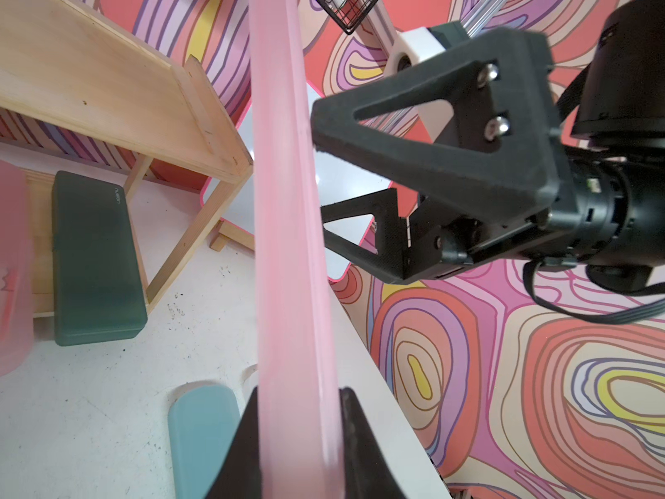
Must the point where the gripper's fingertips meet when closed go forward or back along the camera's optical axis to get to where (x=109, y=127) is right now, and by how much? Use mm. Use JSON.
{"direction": "forward", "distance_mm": 62}

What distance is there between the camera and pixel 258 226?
0.08m

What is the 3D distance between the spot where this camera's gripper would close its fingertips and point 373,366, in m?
0.58

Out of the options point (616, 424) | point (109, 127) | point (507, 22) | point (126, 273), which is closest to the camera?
point (109, 127)

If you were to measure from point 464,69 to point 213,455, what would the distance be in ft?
1.17

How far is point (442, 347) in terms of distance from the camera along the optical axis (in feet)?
2.12

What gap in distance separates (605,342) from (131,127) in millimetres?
723

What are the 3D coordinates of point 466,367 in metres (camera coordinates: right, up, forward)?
(0.282, -0.235, 0.620)

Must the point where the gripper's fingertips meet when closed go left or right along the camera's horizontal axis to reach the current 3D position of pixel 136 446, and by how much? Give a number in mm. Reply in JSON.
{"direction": "left", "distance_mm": 176}

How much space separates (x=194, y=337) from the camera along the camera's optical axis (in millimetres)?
357

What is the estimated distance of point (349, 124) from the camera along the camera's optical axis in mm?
103

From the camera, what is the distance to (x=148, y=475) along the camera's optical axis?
241 millimetres

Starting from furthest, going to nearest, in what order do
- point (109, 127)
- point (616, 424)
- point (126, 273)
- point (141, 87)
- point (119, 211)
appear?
point (616, 424), point (119, 211), point (126, 273), point (141, 87), point (109, 127)

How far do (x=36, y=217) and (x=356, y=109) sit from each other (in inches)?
13.96

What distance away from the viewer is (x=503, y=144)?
102 mm

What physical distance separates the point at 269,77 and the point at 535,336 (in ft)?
2.14

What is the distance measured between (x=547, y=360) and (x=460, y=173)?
613 mm

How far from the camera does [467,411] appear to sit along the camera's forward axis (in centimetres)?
61.4

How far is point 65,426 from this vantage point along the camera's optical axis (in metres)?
0.22

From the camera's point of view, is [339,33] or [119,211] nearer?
[119,211]

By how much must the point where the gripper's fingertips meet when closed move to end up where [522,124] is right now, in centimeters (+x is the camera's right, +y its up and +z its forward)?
(7.3, 9.0, 0.7)

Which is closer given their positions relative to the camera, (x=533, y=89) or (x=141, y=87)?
(x=533, y=89)

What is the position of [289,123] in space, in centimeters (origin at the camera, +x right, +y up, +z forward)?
(-1.5, 3.9, 9.1)

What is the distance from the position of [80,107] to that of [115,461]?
0.871 ft

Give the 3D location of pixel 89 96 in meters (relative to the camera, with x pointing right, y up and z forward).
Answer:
(-0.153, 0.090, 0.163)

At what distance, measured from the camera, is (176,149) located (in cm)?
19.7
